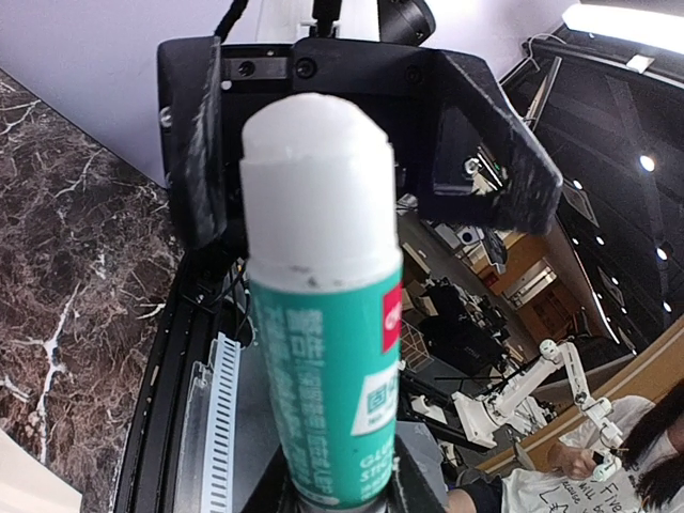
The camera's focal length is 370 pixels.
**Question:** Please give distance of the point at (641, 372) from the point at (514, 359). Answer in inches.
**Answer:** Around 100.6 in.

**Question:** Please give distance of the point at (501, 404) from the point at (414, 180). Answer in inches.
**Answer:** Around 36.2 in.

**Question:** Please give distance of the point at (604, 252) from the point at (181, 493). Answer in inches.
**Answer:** Around 241.4 in.

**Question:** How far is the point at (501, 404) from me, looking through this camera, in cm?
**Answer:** Roughly 85.8 cm from the viewpoint.

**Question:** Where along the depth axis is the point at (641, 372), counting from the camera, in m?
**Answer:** 1.573 m from the camera.

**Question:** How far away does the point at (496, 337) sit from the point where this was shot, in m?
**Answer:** I'd estimate 3.566 m.

